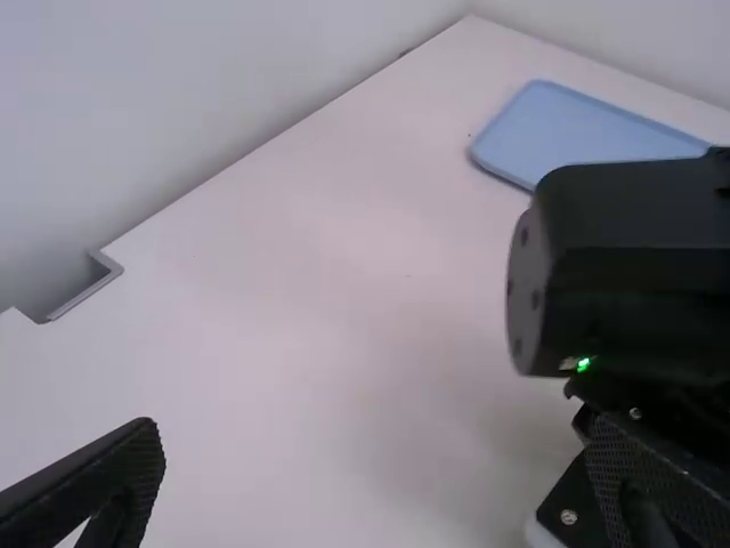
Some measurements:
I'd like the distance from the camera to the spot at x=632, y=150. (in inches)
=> The camera is 21.9 in from the spot at x=632, y=150.
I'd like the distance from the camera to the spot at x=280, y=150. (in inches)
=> The camera is 18.2 in from the spot at x=280, y=150.
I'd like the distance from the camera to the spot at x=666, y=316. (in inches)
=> The camera is 4.9 in from the spot at x=666, y=316.
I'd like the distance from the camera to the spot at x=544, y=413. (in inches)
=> The camera is 12.3 in from the spot at x=544, y=413.
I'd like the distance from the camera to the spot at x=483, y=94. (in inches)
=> The camera is 23.9 in from the spot at x=483, y=94.
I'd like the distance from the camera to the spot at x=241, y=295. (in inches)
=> The camera is 13.3 in from the spot at x=241, y=295.
